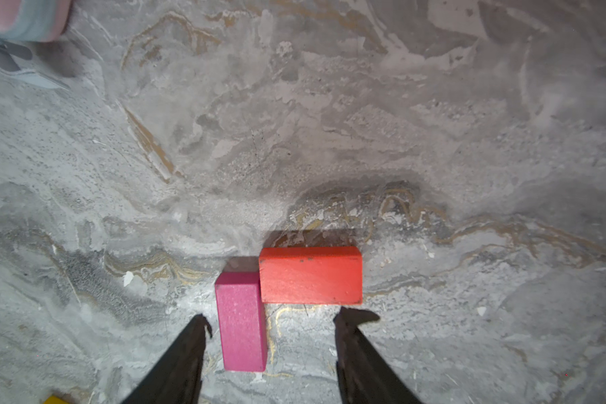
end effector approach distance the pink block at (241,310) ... 0.036 metres.
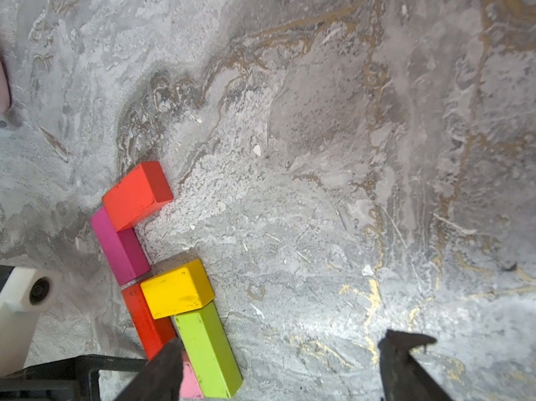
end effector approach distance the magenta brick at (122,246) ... 0.120 metres.
